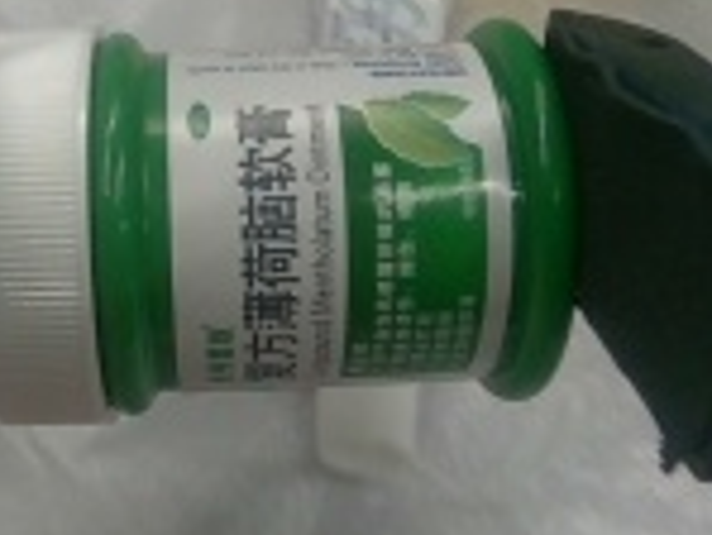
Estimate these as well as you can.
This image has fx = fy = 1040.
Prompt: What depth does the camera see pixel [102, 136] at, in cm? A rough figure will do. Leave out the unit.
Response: 8

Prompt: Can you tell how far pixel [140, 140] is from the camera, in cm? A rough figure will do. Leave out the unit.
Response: 8

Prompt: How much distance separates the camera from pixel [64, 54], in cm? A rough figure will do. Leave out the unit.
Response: 9

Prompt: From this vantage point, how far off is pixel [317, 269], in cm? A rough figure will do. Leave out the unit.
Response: 9

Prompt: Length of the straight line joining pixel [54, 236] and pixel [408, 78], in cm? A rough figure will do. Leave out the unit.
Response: 3

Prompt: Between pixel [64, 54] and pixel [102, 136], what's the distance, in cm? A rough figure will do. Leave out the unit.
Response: 1

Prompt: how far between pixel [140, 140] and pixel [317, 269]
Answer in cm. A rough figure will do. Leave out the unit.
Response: 2

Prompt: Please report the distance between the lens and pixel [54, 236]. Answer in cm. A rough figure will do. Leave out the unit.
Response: 8

